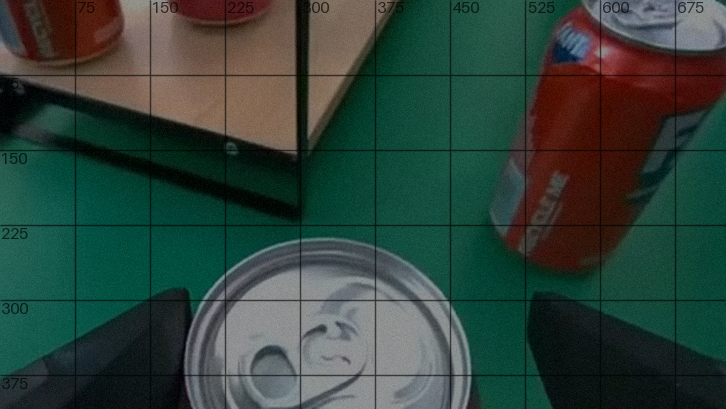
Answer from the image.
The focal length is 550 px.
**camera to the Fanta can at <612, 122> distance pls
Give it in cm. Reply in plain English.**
About 21.1 cm.

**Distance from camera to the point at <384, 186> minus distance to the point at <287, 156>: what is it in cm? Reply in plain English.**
My estimate is 5.4 cm.

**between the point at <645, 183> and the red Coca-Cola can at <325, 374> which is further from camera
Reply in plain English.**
The point at <645, 183> is the farther one.

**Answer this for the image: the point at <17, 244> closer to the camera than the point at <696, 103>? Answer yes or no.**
no

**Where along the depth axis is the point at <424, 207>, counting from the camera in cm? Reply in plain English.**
It's 30.3 cm away.

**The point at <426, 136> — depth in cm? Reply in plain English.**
34.5 cm or so.

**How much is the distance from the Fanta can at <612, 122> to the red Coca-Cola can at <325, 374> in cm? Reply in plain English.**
16.2 cm or so.

